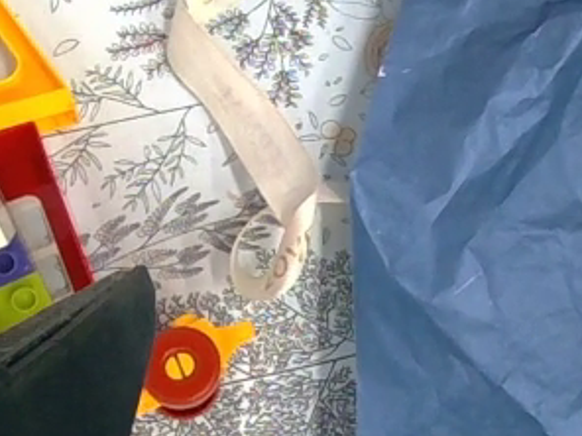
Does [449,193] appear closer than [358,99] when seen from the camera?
Yes

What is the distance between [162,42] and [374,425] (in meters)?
0.187

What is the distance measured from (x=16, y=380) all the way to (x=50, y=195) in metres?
0.241

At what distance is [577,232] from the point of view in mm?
385

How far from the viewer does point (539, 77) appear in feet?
1.124

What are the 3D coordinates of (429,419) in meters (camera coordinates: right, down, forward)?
(0.057, 0.082, 0.345)

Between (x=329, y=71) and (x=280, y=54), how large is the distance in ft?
0.077

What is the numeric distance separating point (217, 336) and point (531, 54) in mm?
171

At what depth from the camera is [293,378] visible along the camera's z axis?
14.14 inches

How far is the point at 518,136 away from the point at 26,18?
0.214 meters

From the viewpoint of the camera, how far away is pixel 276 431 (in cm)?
35.4

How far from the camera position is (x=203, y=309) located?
1.177ft

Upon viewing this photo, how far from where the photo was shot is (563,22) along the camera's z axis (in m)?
0.340

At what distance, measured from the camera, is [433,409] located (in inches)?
13.71

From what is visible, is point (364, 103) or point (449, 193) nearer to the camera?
point (449, 193)

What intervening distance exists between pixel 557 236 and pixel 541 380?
6.6 cm

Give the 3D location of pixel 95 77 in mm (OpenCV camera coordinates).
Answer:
(-82, -60, 369)

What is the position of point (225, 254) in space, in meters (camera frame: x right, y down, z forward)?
(-0.026, 0.015, 0.364)

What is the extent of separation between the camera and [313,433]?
1.170 ft

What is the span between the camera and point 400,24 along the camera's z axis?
0.364m
